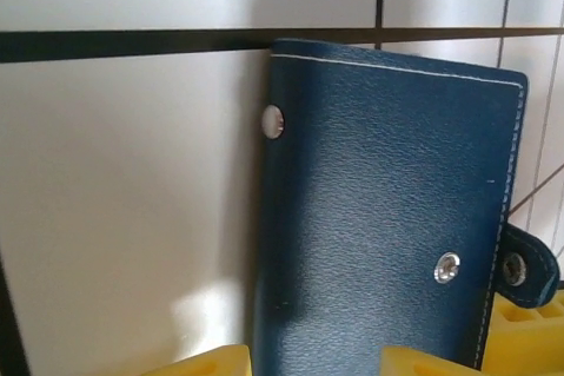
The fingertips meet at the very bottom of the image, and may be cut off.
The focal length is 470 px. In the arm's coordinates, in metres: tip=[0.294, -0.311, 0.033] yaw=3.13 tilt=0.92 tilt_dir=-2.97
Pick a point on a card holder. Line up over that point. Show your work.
Card holder: at (390, 246)
Spot straight below the gripper: (275, 346)
Offset right in the picture ~ 0.028 m
Offset up in the picture ~ 0.016 m
Picture right, in the arm's axes = (cos(yaw), sin(yaw)) = (cos(3.13), sin(3.13)) = (-1.000, 0.012)
Picture up, in the arm's axes = (-sin(yaw), cos(yaw)) = (-0.012, -1.000)
Move = offset right * picture right + offset up * picture up = 0.028 * (-1.000, 0.012) + 0.016 * (-0.012, -1.000) = (-0.028, -0.016) m
Target = tip + move = (0.294, -0.311) + (-0.028, -0.016) = (0.266, -0.327) m
Length of the move = sqrt((-0.028)**2 + (-0.016)**2) = 0.032 m
Lined up to begin with (within 0.02 m)? 0.032 >= 0.02, so no
